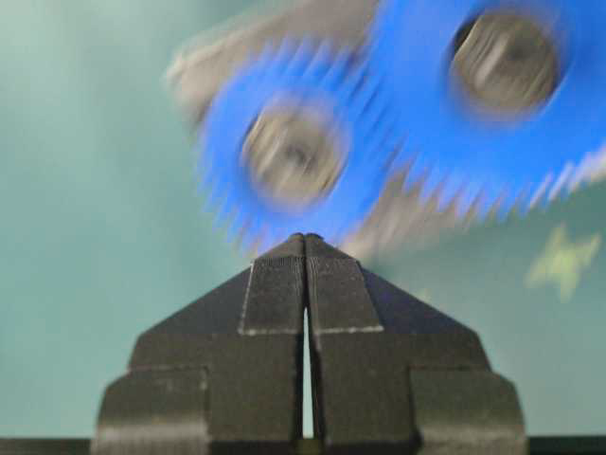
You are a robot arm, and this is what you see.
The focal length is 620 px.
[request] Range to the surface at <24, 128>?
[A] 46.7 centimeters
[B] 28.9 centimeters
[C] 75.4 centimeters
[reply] [B]
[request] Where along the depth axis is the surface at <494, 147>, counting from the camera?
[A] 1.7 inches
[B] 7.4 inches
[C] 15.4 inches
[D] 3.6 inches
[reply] [B]
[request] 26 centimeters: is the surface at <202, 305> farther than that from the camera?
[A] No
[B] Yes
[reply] [A]
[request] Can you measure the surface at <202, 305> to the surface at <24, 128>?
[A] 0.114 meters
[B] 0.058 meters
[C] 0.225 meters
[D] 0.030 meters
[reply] [C]
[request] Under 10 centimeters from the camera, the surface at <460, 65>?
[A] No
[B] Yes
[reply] [A]
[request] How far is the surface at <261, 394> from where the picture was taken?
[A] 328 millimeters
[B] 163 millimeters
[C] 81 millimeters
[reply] [C]
